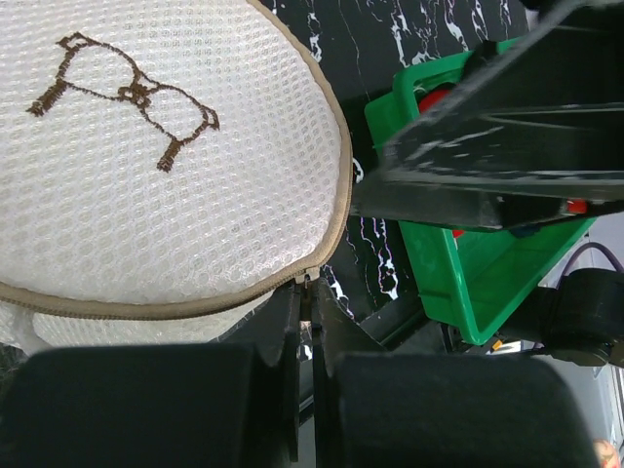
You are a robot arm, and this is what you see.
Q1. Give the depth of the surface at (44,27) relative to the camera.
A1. Approximately 0.122 m

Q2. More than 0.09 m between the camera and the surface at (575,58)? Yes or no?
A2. Yes

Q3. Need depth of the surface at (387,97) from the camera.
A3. Approximately 0.305 m

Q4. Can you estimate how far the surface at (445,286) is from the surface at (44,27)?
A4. Approximately 0.319 m

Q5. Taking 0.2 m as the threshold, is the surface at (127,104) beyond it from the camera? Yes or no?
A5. No

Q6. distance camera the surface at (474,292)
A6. Approximately 0.411 m

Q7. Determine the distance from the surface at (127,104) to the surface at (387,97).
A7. Approximately 0.229 m

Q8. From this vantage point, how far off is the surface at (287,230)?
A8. Approximately 0.128 m

